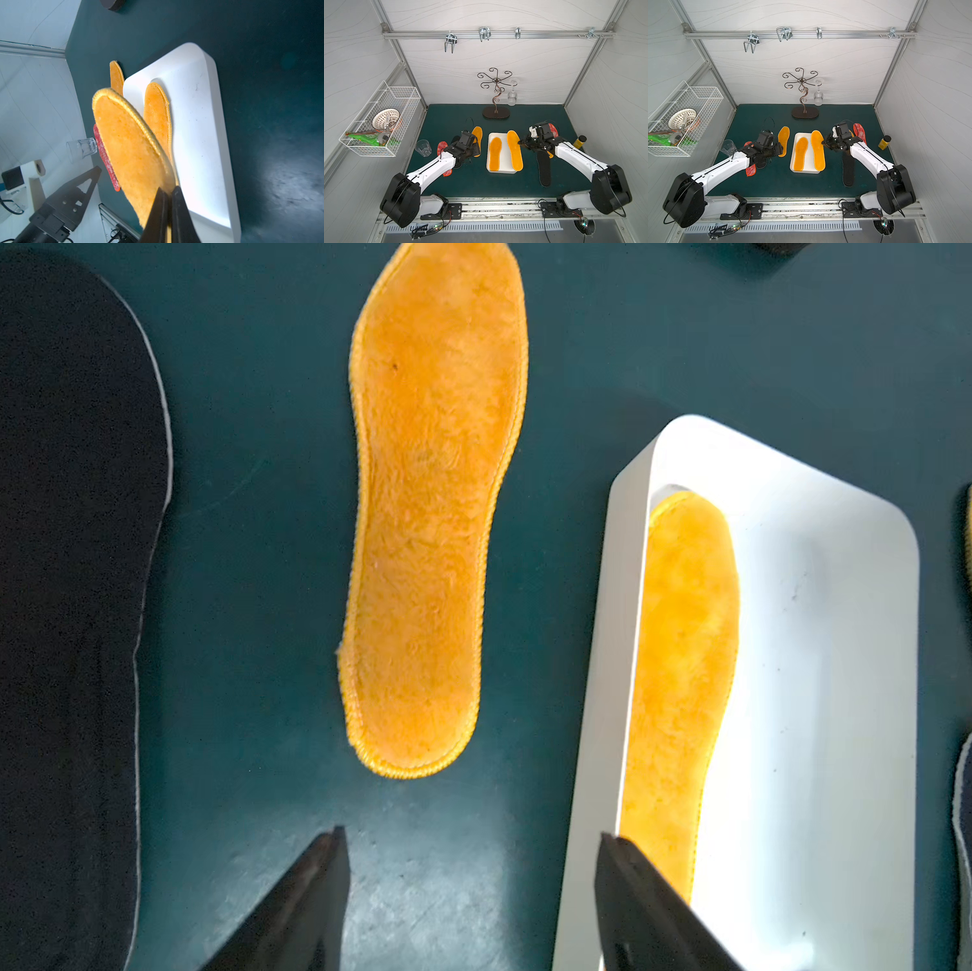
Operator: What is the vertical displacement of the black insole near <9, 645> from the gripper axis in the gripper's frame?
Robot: Up by 2 cm.
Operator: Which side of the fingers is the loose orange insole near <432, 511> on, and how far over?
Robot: Left by 2 cm.
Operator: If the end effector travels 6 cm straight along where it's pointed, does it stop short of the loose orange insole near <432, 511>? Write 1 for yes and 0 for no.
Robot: 1
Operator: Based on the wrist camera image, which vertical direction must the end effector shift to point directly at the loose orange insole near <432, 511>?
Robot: Up.
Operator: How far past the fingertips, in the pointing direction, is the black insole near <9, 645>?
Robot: 6 cm.
